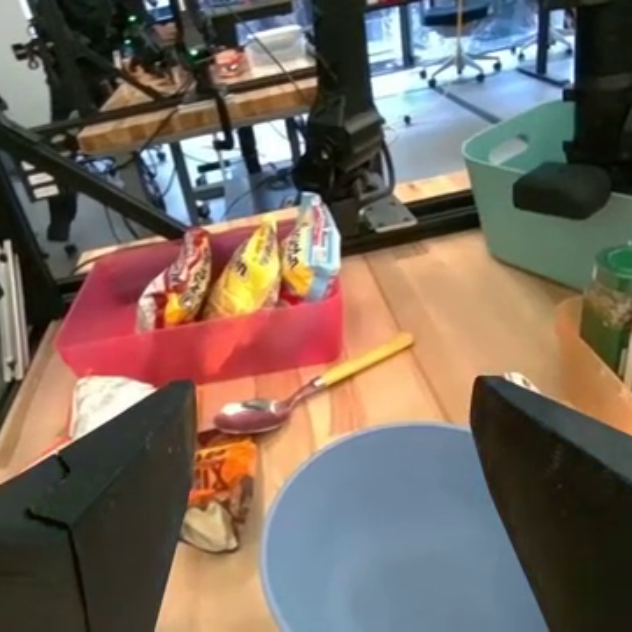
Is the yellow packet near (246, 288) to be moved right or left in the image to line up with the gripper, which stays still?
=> Right
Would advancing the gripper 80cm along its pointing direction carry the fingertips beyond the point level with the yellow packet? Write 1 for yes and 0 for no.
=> 1
